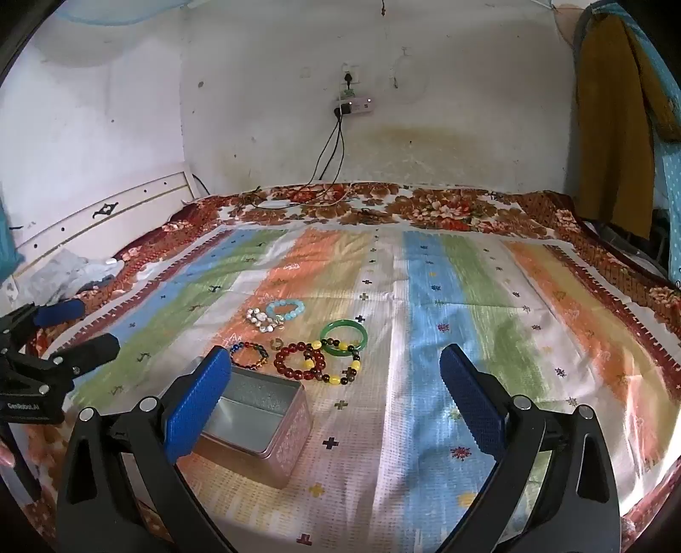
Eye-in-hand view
How big is the depth gap between the spot at pixel column 221, row 178 and the spot at pixel column 284, row 473? I need it in mm.
Answer:
1081 mm
depth from camera for the spot at pixel column 367, row 346
I need it in mm.
Answer:
380 mm
Distance of the spot at pixel column 347, row 180 from the lens? I need it in mm.
Answer:
1168 mm
Measured from the camera, is the spot at pixel column 147, row 168 farther than the spot at pixel column 540, row 344? (Y/N)
Answer:
Y
The spot at pixel column 180, row 162 is how far from the camera? I need it in mm.
Answer:
1180 mm
Next, the distance between the spot at pixel column 221, row 178 and the spot at pixel column 540, row 344. I need it in mm.
Answer:
1519 mm
How far is the spot at pixel column 347, row 180 located from the spot at pixel column 180, row 162? I need it in mm.
Answer:
967 mm
